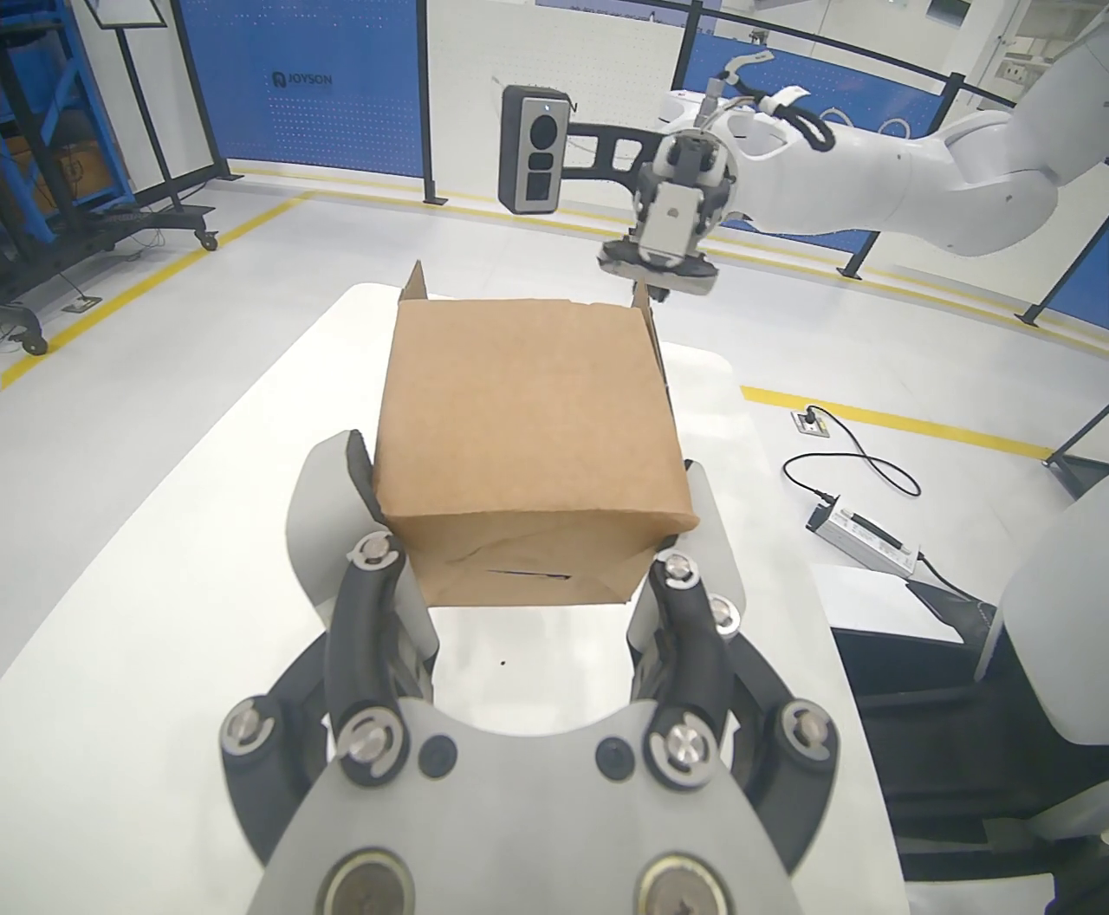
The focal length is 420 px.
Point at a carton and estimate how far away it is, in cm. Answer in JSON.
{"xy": [528, 415], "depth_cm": 11.0}
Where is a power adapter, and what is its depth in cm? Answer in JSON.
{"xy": [861, 536], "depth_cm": 110.7}
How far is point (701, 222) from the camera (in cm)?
20.7
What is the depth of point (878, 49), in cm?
204.7
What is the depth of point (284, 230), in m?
2.240
